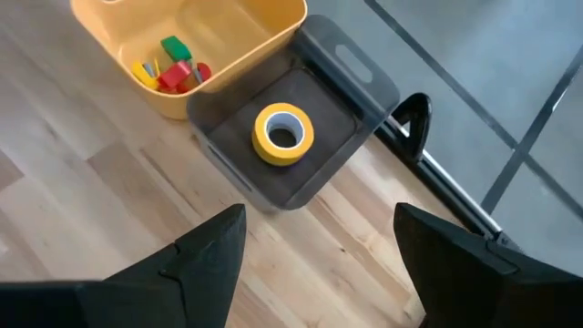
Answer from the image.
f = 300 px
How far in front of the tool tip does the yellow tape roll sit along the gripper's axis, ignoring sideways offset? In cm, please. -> 21.0
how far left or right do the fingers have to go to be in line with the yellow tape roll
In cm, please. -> 2.5 to the left
